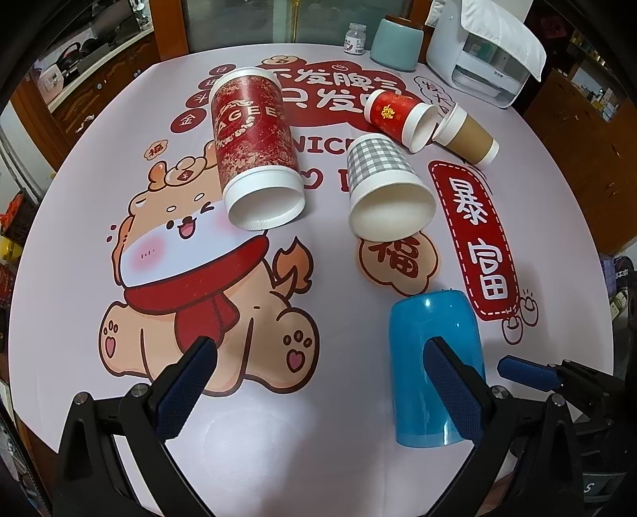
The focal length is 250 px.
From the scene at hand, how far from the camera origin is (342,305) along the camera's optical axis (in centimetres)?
19.2

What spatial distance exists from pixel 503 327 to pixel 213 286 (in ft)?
0.931

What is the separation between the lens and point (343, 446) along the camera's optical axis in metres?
0.150

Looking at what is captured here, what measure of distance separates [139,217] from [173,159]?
0.279 feet

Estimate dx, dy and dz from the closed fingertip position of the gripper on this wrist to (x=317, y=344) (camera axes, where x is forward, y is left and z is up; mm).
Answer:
(48, 0, -22)

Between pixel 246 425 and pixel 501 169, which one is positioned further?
pixel 501 169

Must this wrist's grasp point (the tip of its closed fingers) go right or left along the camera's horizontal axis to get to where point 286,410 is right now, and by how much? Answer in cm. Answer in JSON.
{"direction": "left", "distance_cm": 2.2}

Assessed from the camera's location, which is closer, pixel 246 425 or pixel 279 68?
pixel 246 425

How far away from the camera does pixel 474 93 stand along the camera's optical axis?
0.404 m

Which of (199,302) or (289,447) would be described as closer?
(289,447)

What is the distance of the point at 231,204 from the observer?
0.160 m

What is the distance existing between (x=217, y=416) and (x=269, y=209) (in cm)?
16.9

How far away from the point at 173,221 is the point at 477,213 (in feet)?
1.110

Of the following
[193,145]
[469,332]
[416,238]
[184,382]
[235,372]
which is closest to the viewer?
[184,382]

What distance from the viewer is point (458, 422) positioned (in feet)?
0.223

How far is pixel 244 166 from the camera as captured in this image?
0.156 m

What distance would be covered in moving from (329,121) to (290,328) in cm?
26.0

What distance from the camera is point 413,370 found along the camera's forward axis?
0.139 m

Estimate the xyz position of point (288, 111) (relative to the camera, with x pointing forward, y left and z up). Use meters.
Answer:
(0.284, 0.039, 0.217)

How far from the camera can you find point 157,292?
181 millimetres

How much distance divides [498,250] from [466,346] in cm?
16.6

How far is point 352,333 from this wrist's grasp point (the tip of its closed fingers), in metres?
0.062

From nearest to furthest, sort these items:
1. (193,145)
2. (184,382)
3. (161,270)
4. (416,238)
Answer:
(184,382)
(161,270)
(416,238)
(193,145)

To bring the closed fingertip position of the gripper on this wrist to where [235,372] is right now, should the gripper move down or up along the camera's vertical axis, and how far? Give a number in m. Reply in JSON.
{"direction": "down", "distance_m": 0.043}

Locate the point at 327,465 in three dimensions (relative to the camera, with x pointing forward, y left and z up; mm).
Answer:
(143, -8, -150)

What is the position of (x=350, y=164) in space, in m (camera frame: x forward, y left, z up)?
(0.201, -0.029, 0.093)

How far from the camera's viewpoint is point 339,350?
0.179 metres
